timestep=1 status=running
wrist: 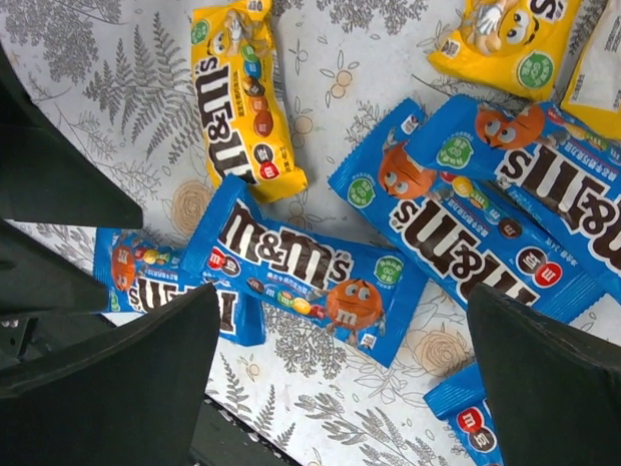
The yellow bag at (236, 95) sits 24.8 centimetres from the camera.
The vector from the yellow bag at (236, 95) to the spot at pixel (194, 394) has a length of 17.3 centimetres.
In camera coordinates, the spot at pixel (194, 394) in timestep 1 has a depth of 12.6 centimetres.
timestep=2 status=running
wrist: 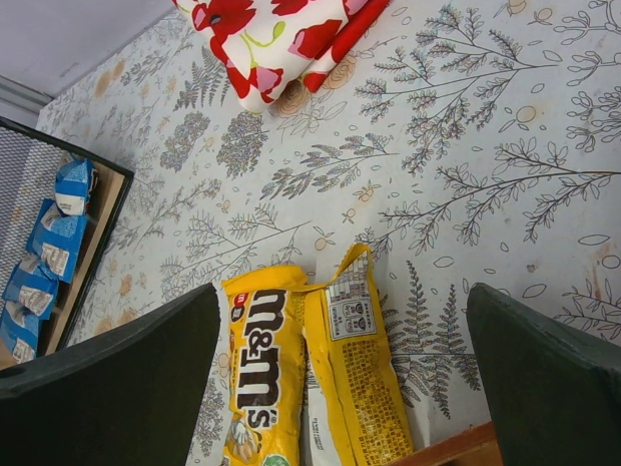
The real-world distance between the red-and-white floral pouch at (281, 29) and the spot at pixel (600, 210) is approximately 21.9 centimetres.
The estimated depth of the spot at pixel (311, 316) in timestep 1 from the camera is 25.0 centimetres.
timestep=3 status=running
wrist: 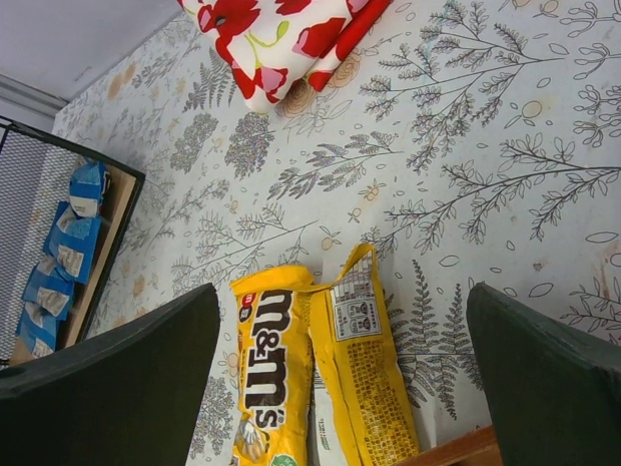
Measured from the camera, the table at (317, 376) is 21.8 centimetres away.
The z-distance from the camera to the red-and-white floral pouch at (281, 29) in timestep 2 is 28.6 centimetres.
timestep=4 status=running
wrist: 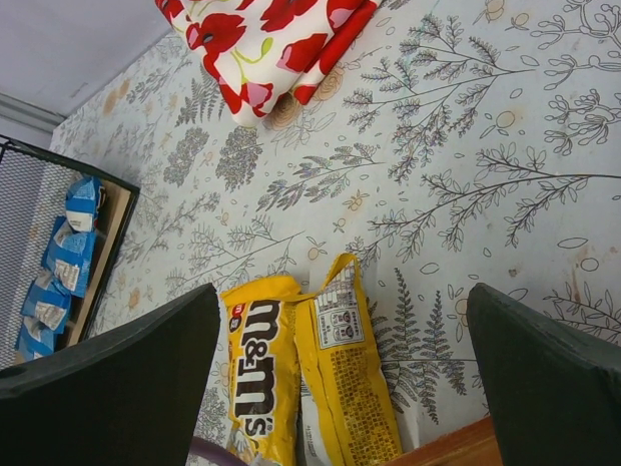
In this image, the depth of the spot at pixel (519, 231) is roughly 18.8 centimetres.
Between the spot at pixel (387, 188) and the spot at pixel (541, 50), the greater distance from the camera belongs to the spot at pixel (387, 188).
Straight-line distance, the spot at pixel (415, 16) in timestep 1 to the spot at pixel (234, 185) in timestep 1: 13.9 centimetres.
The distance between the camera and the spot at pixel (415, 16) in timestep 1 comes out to 23.4 centimetres.
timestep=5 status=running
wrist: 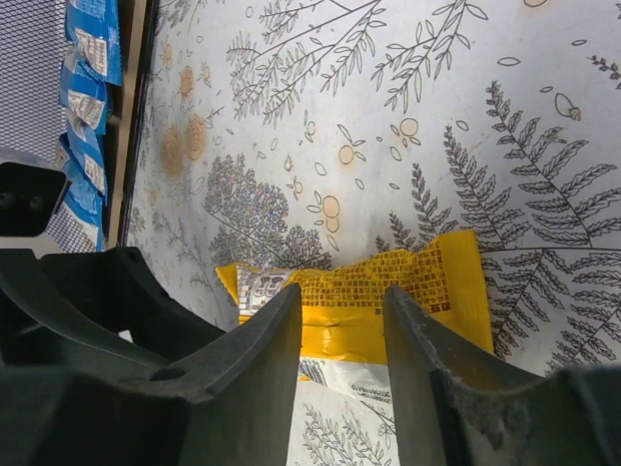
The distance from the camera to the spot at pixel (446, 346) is 8.7 centimetres.
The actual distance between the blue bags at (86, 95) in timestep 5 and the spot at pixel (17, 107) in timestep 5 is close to 30.1 centimetres.
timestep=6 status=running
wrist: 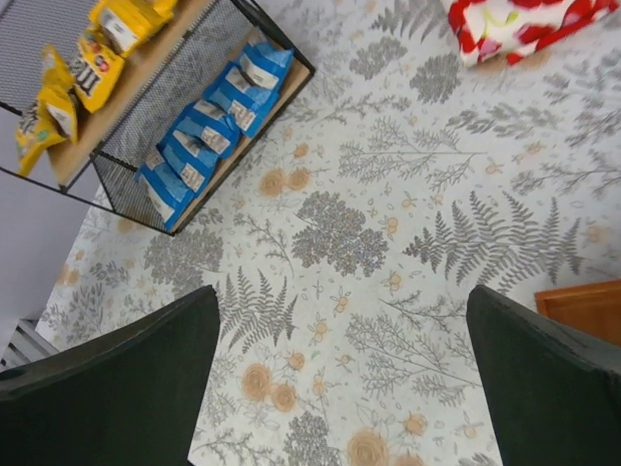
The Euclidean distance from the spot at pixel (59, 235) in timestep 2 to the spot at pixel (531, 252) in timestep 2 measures 42.7 centimetres.
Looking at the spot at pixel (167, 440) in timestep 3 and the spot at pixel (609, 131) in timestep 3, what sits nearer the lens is the spot at pixel (167, 440) in timestep 3.
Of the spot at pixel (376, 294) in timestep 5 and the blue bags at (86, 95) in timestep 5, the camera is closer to the spot at pixel (376, 294) in timestep 5.
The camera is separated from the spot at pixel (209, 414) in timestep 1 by 30.8 centimetres.
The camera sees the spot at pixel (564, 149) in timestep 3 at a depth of 18.4 centimetres.
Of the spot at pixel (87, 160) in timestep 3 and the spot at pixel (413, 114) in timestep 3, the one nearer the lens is the spot at pixel (413, 114) in timestep 3.
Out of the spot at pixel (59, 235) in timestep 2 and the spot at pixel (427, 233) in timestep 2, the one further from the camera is the spot at pixel (59, 235) in timestep 2.
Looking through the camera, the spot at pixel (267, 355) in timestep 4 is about 25.0 centimetres away.
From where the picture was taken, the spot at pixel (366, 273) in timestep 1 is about 23.5 centimetres away.
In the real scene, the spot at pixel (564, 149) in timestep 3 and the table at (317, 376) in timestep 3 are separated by 15.8 centimetres, point to point.
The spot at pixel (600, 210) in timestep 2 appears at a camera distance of 17.1 centimetres.
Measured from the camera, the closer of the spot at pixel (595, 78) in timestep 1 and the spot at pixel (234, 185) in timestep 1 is the spot at pixel (595, 78) in timestep 1.
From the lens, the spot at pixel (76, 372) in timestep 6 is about 7.8 centimetres away.
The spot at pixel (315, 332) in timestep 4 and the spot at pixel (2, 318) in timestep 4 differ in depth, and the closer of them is the spot at pixel (315, 332) in timestep 4.
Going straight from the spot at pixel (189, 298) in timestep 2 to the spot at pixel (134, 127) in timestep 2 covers 41.9 centimetres.
